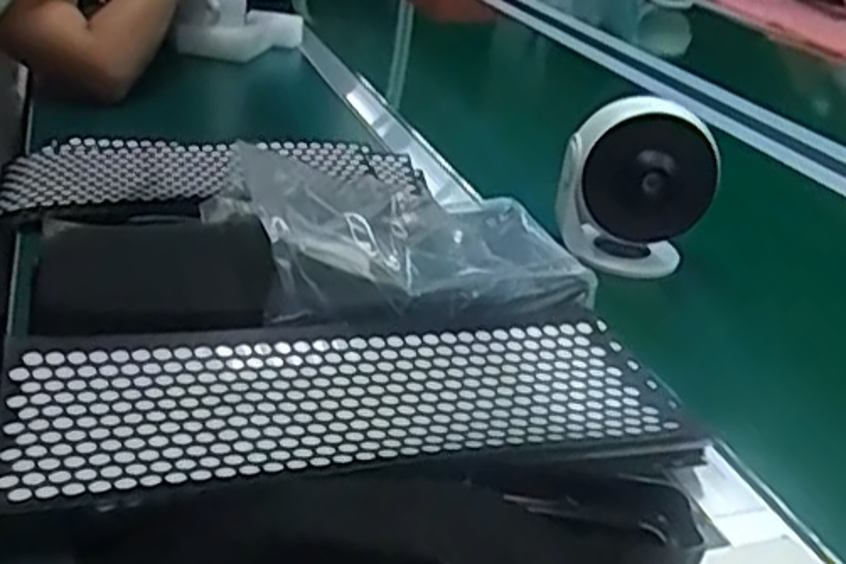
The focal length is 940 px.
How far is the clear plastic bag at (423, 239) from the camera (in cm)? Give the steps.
Opposite edges: (202, 217), (594, 299)
Actual size ≈ 29.4 cm
Size in the image = √((594 - 202)² + (299 - 217)²) = 400 px
Distance from the camera = focal length × actual size / size in the image = 940 × 29.4 / 400 = 69.1 cm
